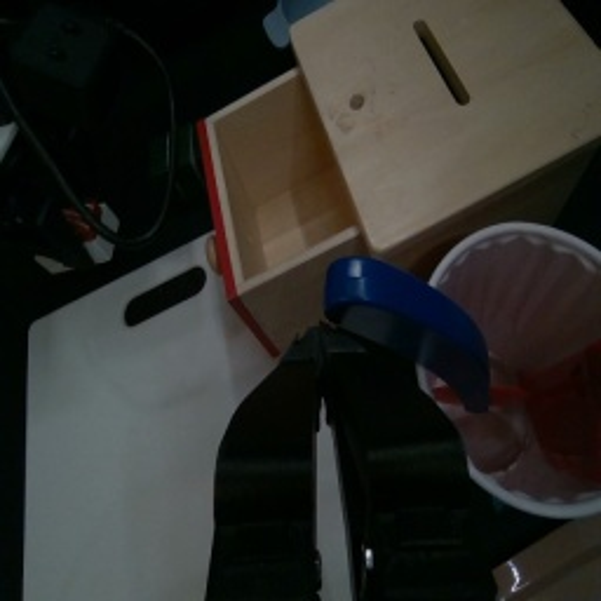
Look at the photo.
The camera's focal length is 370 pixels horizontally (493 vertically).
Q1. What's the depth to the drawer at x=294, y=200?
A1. 35.5 centimeters

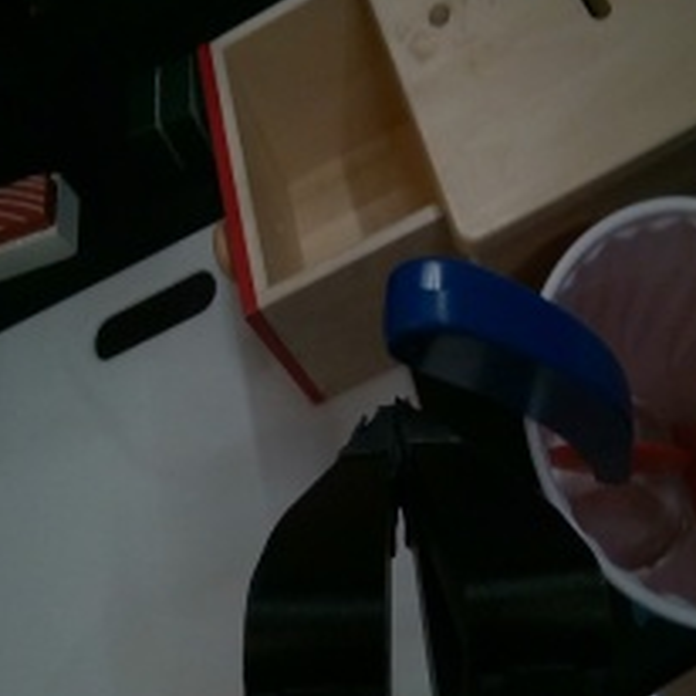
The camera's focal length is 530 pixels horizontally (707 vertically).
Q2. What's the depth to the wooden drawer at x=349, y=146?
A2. 34.7 centimeters

